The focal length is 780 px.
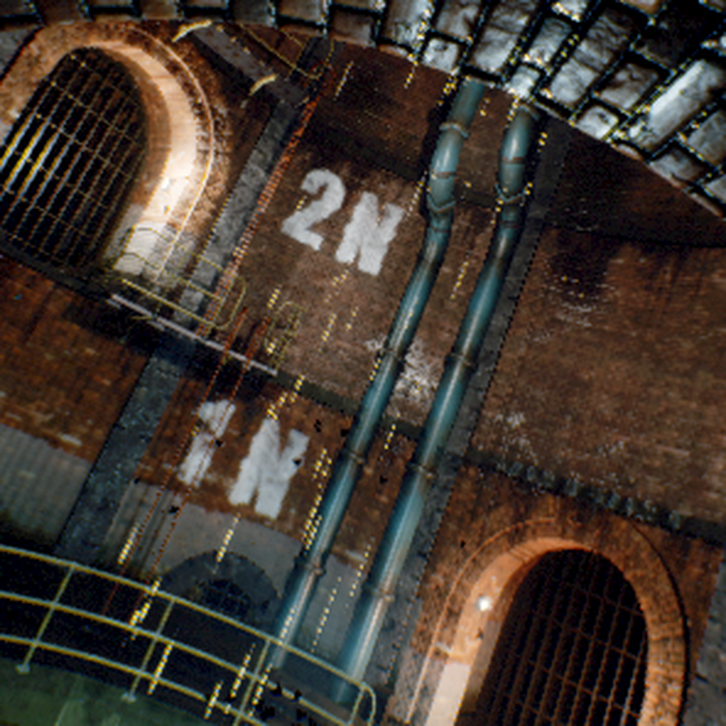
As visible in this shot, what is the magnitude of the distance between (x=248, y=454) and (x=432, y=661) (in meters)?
4.77

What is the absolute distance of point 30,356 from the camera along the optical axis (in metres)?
13.5

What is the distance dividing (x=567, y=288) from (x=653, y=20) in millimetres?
14710

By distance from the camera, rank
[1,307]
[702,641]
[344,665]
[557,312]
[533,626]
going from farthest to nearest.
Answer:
1. [533,626]
2. [557,312]
3. [344,665]
4. [1,307]
5. [702,641]

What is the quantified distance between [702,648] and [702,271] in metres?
6.16

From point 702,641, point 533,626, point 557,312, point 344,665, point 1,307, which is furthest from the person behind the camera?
point 533,626

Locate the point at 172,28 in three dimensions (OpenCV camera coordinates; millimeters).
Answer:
(-3517, -6191, 13787)

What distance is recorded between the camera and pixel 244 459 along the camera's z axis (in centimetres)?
1527

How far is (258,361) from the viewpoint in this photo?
604 inches

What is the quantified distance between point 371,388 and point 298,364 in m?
1.56

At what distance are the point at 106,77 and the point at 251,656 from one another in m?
11.5

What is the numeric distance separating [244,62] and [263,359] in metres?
5.74

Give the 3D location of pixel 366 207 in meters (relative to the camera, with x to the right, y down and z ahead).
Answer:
(0.09, -3.30, 16.12)

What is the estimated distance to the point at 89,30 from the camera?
12728mm

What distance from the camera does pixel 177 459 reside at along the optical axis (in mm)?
14958

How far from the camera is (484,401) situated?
15223mm

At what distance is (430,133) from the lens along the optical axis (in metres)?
16.4

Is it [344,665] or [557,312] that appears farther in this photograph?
[557,312]

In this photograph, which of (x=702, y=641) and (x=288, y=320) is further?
(x=288, y=320)

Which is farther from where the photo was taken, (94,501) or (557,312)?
(557,312)

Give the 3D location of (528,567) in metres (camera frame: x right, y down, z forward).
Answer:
(3.40, 4.02, 16.83)

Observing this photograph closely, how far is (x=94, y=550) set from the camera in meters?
14.3

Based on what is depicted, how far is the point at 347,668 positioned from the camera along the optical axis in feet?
46.3
